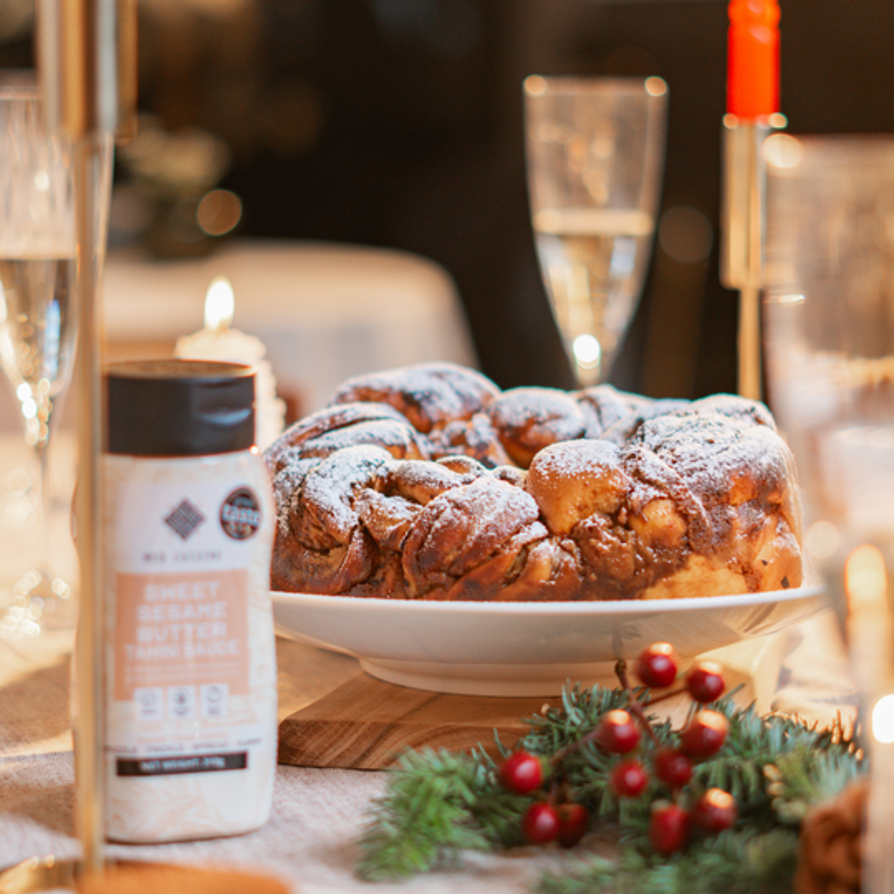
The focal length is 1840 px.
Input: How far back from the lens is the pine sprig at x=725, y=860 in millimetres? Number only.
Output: 627
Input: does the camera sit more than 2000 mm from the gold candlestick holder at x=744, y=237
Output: no
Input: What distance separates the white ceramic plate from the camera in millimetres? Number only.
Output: 745
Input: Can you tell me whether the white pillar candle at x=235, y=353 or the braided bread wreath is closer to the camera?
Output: braided bread wreath
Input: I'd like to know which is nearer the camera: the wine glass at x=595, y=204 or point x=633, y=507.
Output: point x=633, y=507
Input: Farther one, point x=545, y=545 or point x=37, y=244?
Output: point x=37, y=244
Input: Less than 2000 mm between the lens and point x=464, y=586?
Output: yes
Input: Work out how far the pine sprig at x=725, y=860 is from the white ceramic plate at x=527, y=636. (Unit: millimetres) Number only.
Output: 148
